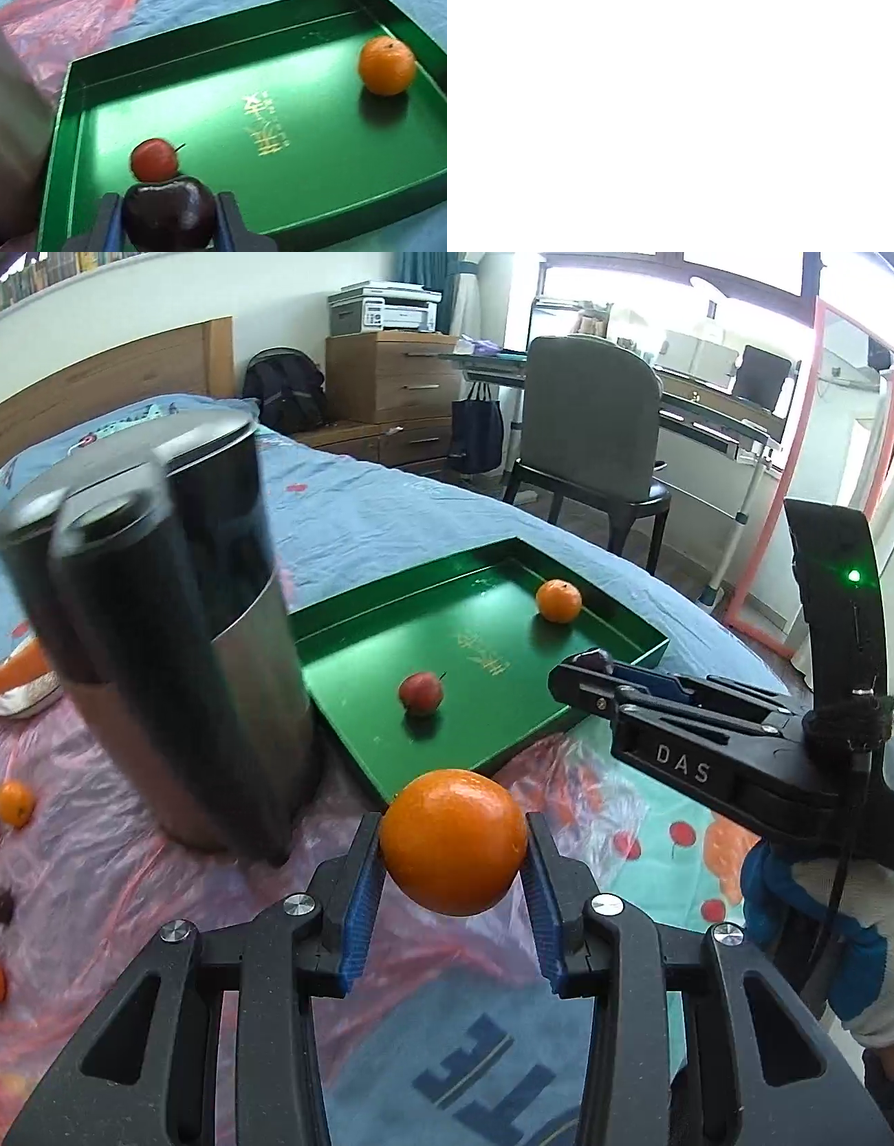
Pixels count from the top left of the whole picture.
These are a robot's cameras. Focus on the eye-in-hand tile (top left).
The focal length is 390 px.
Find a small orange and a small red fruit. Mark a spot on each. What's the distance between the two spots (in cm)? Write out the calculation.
Small orange: at (387, 64), depth ≈ 23.9 cm
Small red fruit: at (155, 159), depth ≈ 24.8 cm
Difference across the image ≈ 17.2 cm
Depth difference = 24.8 − 23.9 = 0.9 cm
Straight-line distance = √(difference across the image² + depth difference²) = √(17.2² + 0.9²) = 17.2 cm
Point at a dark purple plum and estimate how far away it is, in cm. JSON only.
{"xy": [169, 218], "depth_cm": 10.3}
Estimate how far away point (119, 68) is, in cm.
36.8
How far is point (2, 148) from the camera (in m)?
0.24
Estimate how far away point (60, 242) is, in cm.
23.6
